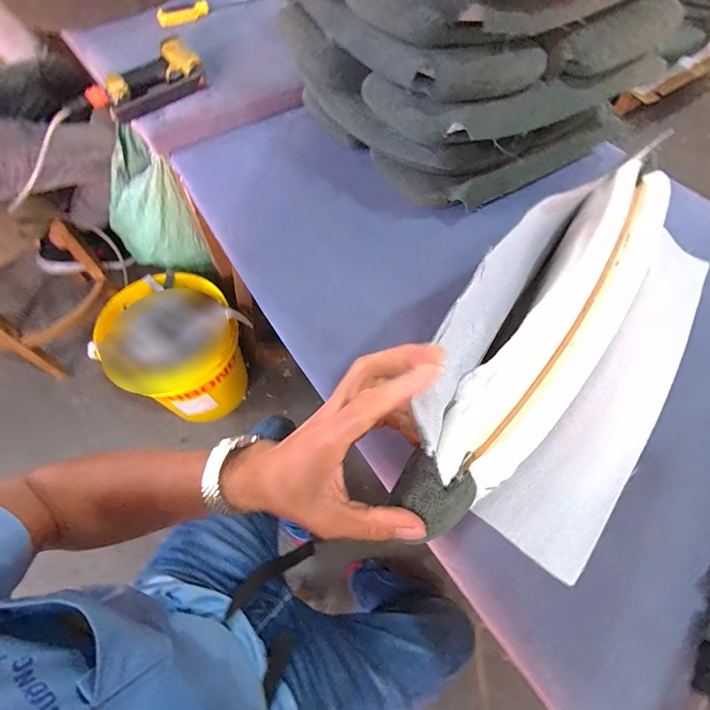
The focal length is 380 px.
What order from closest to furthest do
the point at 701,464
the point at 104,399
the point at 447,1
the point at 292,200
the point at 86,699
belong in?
the point at 86,699, the point at 447,1, the point at 701,464, the point at 292,200, the point at 104,399

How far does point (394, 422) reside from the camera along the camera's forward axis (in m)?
0.284

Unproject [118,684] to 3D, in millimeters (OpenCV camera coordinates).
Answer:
(-144, 201, 230)

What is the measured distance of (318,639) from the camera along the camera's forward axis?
0.527m

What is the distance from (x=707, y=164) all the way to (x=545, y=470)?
243.2 centimetres

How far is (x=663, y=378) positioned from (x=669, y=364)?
16 mm

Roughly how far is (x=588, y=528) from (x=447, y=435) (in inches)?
5.28

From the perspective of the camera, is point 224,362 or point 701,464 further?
point 224,362

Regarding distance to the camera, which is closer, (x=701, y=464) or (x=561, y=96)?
(x=701, y=464)

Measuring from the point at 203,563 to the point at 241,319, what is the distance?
0.602 metres

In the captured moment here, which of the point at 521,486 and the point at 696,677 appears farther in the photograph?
the point at 696,677

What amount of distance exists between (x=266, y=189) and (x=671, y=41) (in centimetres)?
222.9

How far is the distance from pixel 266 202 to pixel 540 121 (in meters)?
0.425

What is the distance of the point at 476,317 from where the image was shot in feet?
0.953

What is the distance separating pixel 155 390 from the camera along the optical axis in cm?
102.0

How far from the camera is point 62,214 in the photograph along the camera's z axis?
1011mm

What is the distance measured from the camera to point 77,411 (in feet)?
4.257

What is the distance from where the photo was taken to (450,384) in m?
0.268

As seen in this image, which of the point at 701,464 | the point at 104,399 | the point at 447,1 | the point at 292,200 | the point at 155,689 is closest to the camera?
the point at 155,689

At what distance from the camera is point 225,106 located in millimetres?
716

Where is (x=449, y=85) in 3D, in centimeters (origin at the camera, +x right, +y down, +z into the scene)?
(10.9, -31.1, 43.4)

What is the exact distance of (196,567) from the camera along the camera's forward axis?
546mm

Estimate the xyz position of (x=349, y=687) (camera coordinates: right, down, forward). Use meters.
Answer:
(-0.007, 0.444, 0.502)
